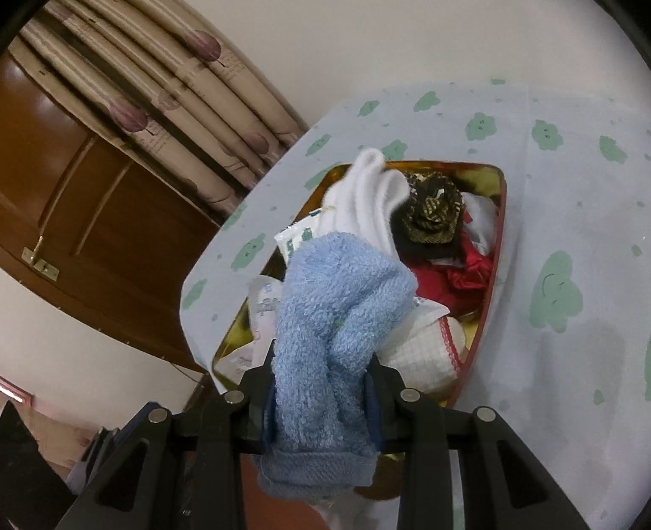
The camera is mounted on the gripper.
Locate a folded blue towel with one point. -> (335, 306)
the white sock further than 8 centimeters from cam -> Yes.
